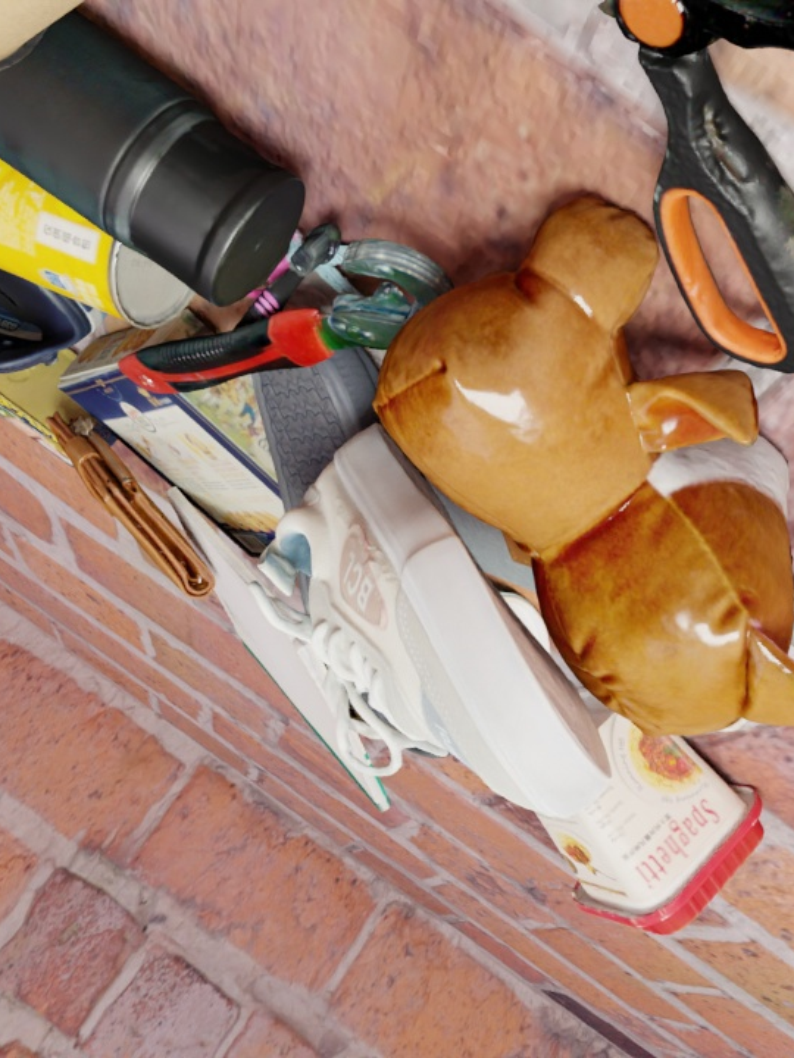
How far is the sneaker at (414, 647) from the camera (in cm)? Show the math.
Edges: (315, 480), (568, 818)
Real span across the line of sight ~ 16.3 cm
Span in pixels = sqrt((568 - 315)**2 + (818 - 480)**2) = 422 px
Focal length ~ 1350 px
Depth = focal length * real span / span in pixels = 1350 * 16.3 / 422 = 52.1 cm
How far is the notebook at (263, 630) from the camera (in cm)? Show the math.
Edges: (204, 513), (376, 806)
Real span across the line of sight ~ 21.6 cm
Span in pixels = sqrt((376 - 204)**2 + (806 - 513)**2) = 340 px
Depth = focal length * real span / span in pixels = 1350 * 21.6 / 340 = 85.8 cm
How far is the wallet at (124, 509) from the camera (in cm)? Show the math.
Edges: (51, 415), (210, 594)
Real span across the line of sight ~ 15.6 cm
Span in pixels = sqrt((210 - 51)**2 + (594 - 415)**2) = 239 px
Depth = focal length * real span / span in pixels = 1350 * 15.6 / 239 = 88.1 cm
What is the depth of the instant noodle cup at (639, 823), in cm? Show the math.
Edges: (541, 817), (704, 907)
Real span across the line of sight ~ 11.7 cm
Span in pixels = sqrt((704 - 541)**2 + (907 - 817)**2) = 186 px
Depth = focal length * real span / span in pixels = 1350 * 11.7 / 186 = 84.9 cm
